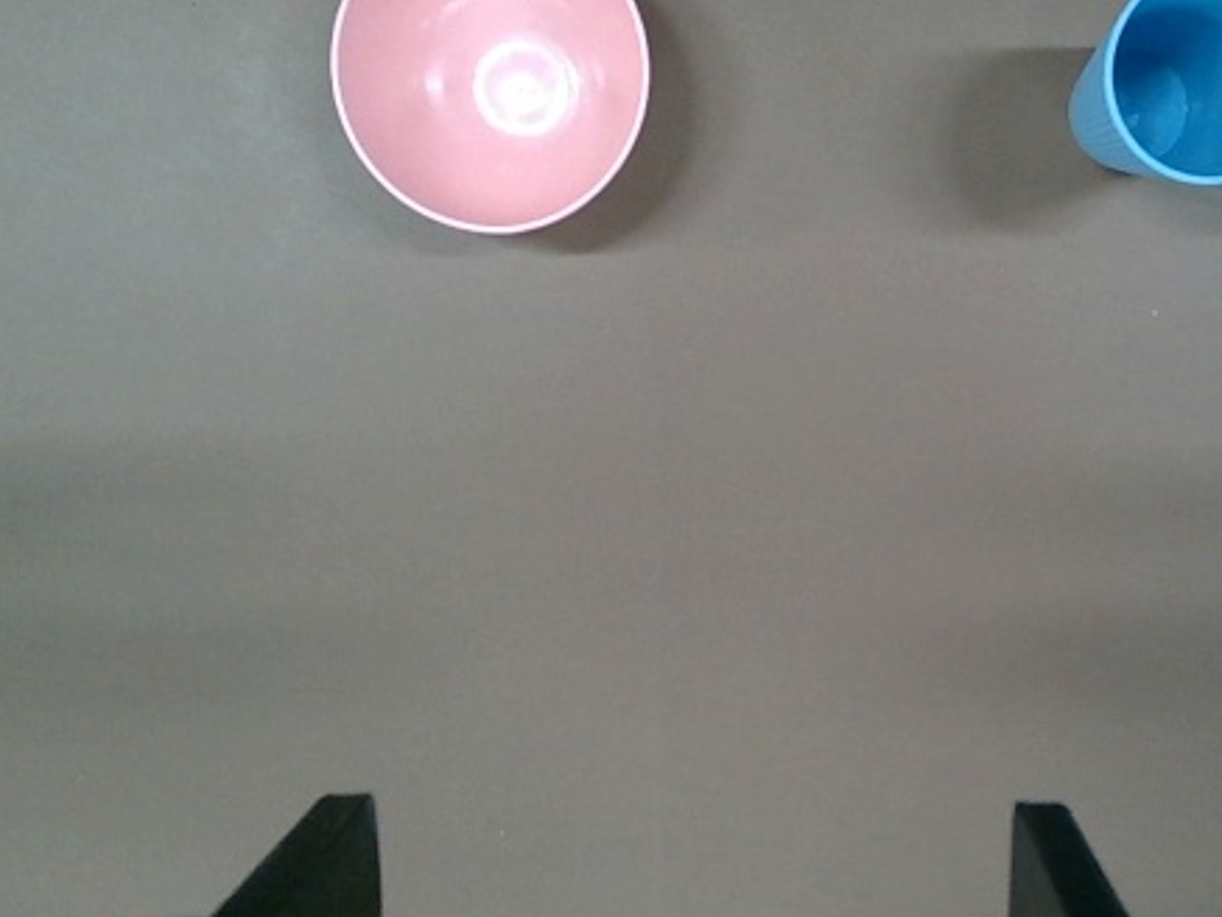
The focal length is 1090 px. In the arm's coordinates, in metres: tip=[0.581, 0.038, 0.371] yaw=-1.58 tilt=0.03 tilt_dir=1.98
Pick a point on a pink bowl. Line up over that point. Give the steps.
Pink bowl: pixel (493, 62)
Going straight down, the gripper lands at: (765, 457)
Offset right in the image ≈ -0.124 m
Offset up in the image ≈ 0.189 m
Image right, in the arm's axes = (cos(yaw), sin(yaw)) = (cos(-1.58), sin(-1.58)) = (-0.009, -1.000)
Image up, in the arm's axes = (-sin(yaw), cos(yaw)) = (1.000, -0.009)
Move = offset right · image right + offset up · image up = -0.124 · (-0.009, -1.000) + 0.189 · (1.000, -0.009) = (0.190, 0.122) m
Goal = tip + move = (0.581, 0.038) + (0.190, 0.122) = (0.771, 0.160) m
Distance to move = √(0.190² + 0.122²) = 0.226 m
Lined up to begin with (within 0.02 m)? 0.226 ≥ 0.02, so no
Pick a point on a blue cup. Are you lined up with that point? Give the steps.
Blue cup: pixel (1201, 90)
Going straight down, the gripper lands at: (765, 457)
Offset right in the image ≈ 0.199 m
Offset up in the image ≈ 0.169 m
Image right, in the arm's axes = (cos(yaw), sin(yaw)) = (cos(-1.58), sin(-1.58)) = (-0.009, -1.000)
Image up, in the arm's axes = (-sin(yaw), cos(yaw)) = (1.000, -0.009)
Move = offset right · image right + offset up · image up = 0.199 · (-0.009, -1.000) + 0.169 · (1.000, -0.009) = (0.167, -0.201) m
Goal = tip + move = (0.581, 0.038) + (0.167, -0.201) = (0.748, -0.163) m
Distance to move = √(0.167² + (-0.201)²) = 0.261 m
Lined up (within 0.02 m)? 0.261 ≥ 0.02, so no
